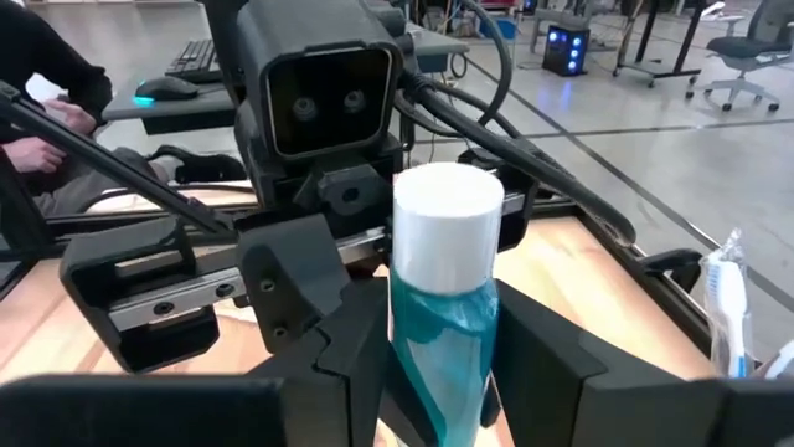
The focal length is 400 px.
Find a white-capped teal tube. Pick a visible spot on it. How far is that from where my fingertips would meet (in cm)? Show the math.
Where the fingertips would meet: at (436, 292), depth ≈ 10.9 cm
White-capped teal tube: at (448, 193), depth ≈ 8.5 cm
Ahead = object depth - fingertip depth = 8.5 - 10.9 = -2.4 cm
Right of the fingertips ≈ 0.0 cm
Down from the fingertips ≈ -2.5 cm
Total distance = sqrt(ahead^2 + right^2 + down^2) = sqrt((-2.4)^2 + 0.0^2 + (-2.5)^2) = 3.5 cm
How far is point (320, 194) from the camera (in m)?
0.147
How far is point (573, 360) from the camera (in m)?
0.063
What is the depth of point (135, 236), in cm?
12.6
